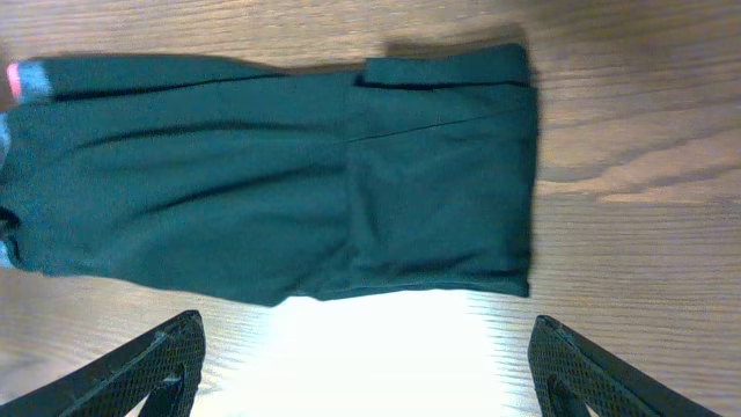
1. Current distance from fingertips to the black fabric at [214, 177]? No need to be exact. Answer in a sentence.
The fingertips are 266 mm from the black fabric.
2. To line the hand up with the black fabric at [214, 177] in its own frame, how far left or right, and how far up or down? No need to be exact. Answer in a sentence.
Go 131 mm left and 39 mm down.
